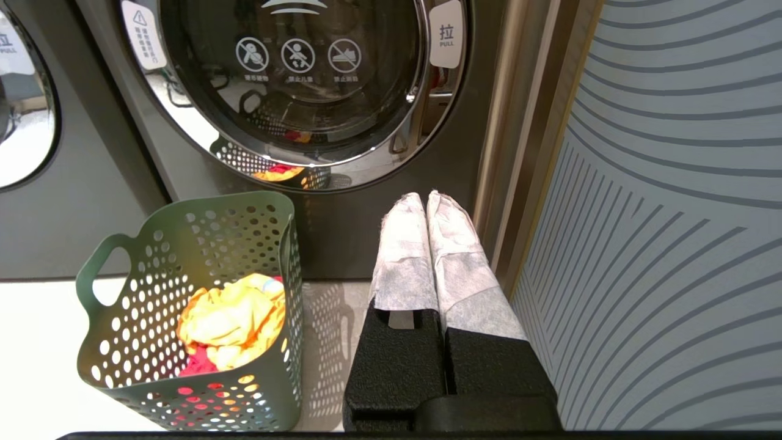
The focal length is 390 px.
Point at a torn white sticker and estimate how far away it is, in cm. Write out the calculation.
Position in the image: (446, 22)
Opposite edges: (430, 34), (463, 34)
Apparent size = 463 - 430 = 33 px
Real size: about 4.9 cm
Distance from the camera = focal length * real size / apparent size = 390 * 4.9 / 33 = 57.9 cm
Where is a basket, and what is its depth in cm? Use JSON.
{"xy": [210, 240], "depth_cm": 78.1}
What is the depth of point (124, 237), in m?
0.608
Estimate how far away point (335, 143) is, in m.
0.699
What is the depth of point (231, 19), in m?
0.567
